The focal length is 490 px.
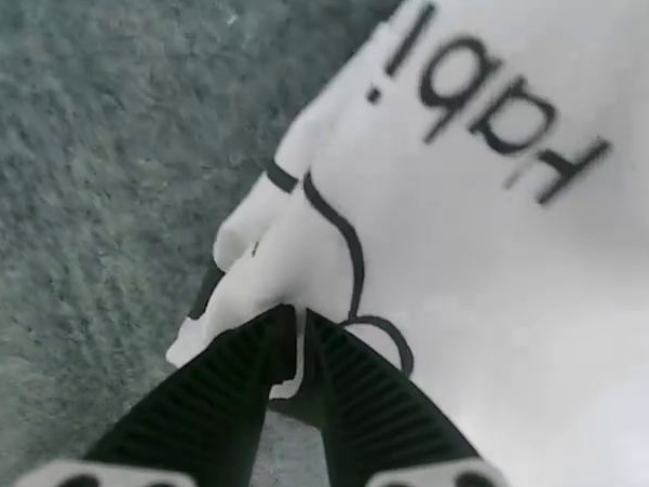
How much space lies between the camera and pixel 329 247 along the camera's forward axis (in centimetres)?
13.3

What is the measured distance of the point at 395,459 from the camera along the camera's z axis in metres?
0.083

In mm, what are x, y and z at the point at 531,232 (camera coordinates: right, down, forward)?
(55, -3, 129)

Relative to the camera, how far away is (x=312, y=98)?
129mm

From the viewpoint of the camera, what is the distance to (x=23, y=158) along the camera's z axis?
150 mm

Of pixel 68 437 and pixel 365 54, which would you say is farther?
pixel 68 437

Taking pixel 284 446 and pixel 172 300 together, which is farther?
pixel 284 446

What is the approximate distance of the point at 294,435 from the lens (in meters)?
0.197

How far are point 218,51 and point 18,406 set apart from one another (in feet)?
0.581

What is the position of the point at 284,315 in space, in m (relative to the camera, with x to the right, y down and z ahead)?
(-0.010, 0.019, 0.127)

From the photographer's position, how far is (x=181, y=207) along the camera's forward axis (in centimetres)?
15.2

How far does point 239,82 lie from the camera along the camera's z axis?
0.131m

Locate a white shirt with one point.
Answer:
[494, 286]

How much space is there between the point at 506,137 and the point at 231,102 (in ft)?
0.239

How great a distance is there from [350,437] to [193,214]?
9.0 centimetres

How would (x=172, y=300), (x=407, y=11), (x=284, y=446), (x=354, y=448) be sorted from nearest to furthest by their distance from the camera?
(x=354, y=448) → (x=407, y=11) → (x=172, y=300) → (x=284, y=446)

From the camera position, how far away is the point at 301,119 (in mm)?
130

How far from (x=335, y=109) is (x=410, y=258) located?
0.045 m
